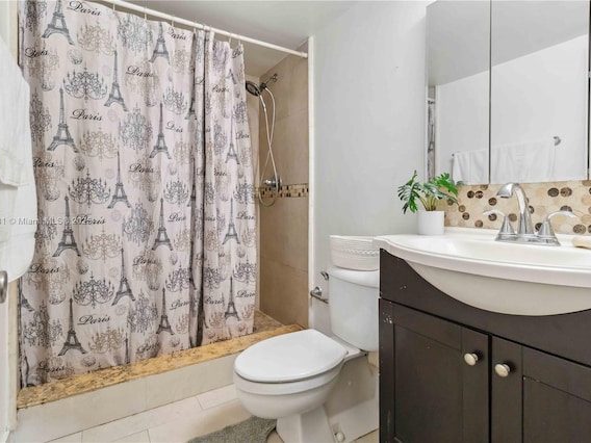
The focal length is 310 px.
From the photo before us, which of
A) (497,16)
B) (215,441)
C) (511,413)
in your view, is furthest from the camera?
(215,441)

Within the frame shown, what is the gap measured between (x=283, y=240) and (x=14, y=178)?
166 centimetres

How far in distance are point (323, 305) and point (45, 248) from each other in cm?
146

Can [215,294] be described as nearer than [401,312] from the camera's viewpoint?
No

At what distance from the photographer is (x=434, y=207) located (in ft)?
4.07

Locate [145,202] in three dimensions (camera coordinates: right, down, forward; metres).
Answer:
(-0.80, -0.10, 1.65)

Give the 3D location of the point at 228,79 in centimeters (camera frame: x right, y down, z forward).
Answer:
(-40, -84, 183)

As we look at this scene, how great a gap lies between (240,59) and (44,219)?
4.44ft

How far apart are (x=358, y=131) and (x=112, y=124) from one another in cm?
124

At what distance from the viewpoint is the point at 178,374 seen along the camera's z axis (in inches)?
61.7

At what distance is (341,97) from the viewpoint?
175cm

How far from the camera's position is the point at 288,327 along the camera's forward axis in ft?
6.72

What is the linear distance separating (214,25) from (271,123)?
0.76 metres

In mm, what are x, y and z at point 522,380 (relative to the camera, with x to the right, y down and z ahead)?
(456, 319, 631)

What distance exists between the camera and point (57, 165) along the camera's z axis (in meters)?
1.43

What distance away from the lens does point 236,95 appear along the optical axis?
74.8 inches

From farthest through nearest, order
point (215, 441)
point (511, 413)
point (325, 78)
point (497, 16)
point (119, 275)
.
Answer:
point (325, 78), point (119, 275), point (215, 441), point (497, 16), point (511, 413)

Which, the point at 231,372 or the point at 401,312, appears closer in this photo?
the point at 401,312

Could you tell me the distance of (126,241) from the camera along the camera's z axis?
157cm

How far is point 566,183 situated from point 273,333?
1.60 meters

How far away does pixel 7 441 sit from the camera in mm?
1216

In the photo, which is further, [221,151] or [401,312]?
[221,151]

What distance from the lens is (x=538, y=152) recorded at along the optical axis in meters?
1.01
